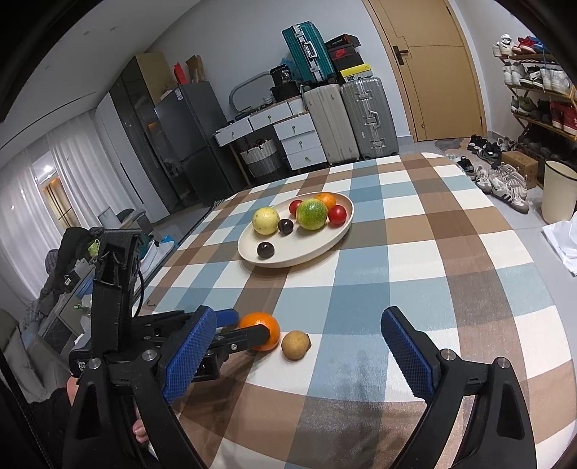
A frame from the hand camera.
### Relative to the camera, is the surface at (149, 104) nearer than the surface at (470, 346)?
No

### Which sits further from the lens, the surface at (334, 284) or the surface at (240, 164)?
The surface at (240, 164) is further.

### Give the depth of the surface at (205, 91) relative to the camera. [centimeters]
About 224 centimeters from the camera.

### Need to know the nearer one: the surface at (248, 149) or the surface at (377, 176).
The surface at (377, 176), it seems.

### Please determine how far apart the surface at (470, 346) and the surface at (149, 104) are. [centimeters]
Straight line: 404 centimeters.

